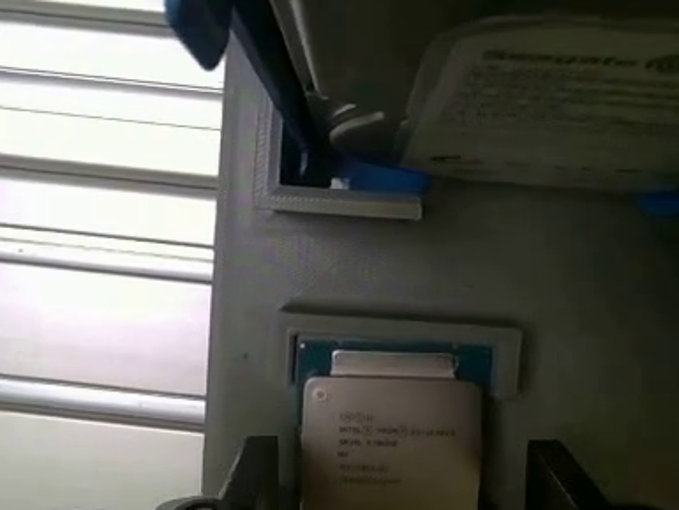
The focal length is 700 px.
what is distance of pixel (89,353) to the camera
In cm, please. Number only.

18.2

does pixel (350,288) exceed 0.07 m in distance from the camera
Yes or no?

Yes.

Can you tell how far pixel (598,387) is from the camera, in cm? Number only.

17.0

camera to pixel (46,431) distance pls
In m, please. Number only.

0.184

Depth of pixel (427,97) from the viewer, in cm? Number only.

7.8

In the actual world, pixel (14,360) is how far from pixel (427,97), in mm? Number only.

150

